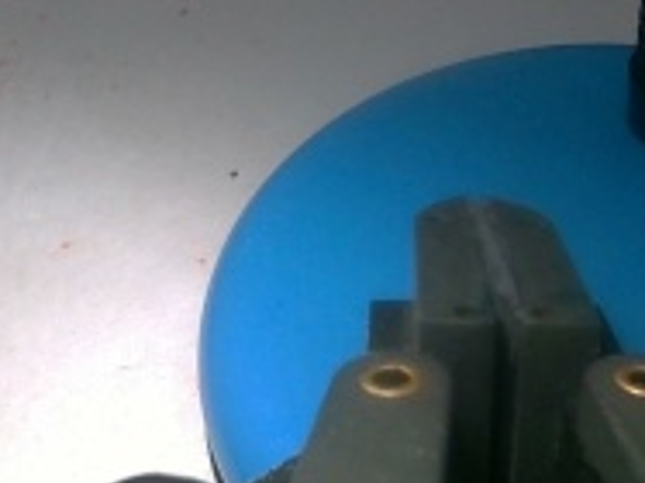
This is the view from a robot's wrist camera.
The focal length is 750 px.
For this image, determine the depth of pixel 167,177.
0.203m
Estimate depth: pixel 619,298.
0.113m
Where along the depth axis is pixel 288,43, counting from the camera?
0.239m
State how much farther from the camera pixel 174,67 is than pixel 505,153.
0.099m
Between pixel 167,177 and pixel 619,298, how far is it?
0.127m
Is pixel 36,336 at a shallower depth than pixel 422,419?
no
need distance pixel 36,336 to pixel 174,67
0.104m
